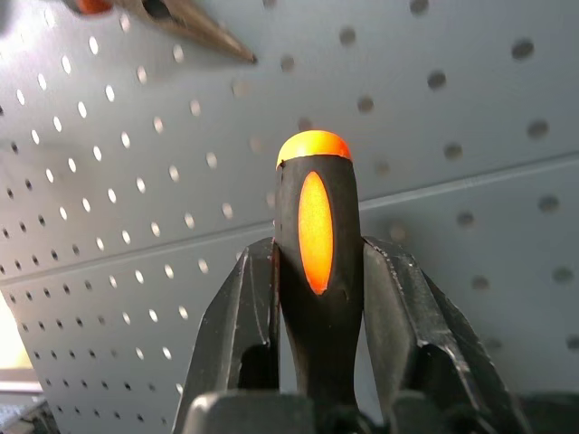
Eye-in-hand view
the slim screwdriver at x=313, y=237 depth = 9.3 cm
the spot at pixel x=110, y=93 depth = 17.8 cm
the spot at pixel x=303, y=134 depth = 10.6 cm
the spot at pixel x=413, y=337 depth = 6.6 cm
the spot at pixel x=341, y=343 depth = 9.2 cm
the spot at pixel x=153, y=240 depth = 19.0 cm
